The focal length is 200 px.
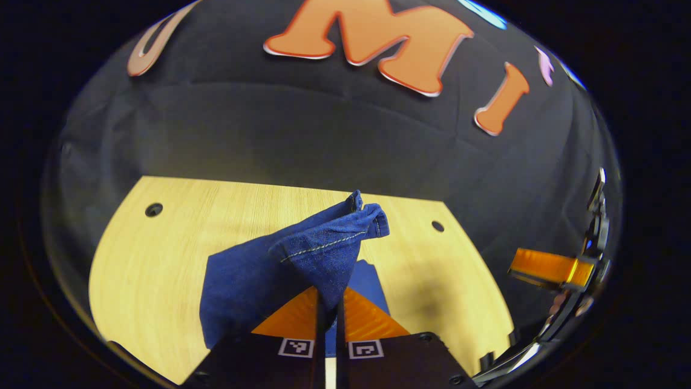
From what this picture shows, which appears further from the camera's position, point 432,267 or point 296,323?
point 432,267

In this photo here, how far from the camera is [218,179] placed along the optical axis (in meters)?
0.496

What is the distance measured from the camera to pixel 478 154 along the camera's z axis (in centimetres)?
46.5

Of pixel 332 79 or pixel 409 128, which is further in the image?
pixel 409 128

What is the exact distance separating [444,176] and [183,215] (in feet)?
2.535

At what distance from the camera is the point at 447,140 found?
46.8 cm

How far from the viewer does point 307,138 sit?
1.433 ft

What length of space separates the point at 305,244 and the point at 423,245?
51.8cm

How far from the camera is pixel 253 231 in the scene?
407 millimetres

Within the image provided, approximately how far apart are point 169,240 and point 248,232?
0.673 feet

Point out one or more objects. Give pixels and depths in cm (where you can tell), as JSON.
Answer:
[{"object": "dark blue denim jeans", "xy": [308, 257], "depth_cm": 12.6}, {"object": "pale wooden bench", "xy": [145, 269]}]

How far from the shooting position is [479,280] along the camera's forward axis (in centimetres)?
47.9

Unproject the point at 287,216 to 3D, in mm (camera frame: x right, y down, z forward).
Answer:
(-151, 65, 485)

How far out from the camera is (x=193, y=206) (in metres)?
0.398

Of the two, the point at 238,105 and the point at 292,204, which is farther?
the point at 292,204

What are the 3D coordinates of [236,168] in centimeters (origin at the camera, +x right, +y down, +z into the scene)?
(-30.2, -8.6, 47.7)

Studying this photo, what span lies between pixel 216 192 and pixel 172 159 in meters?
0.193

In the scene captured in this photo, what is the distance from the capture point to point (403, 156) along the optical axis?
0.519 metres
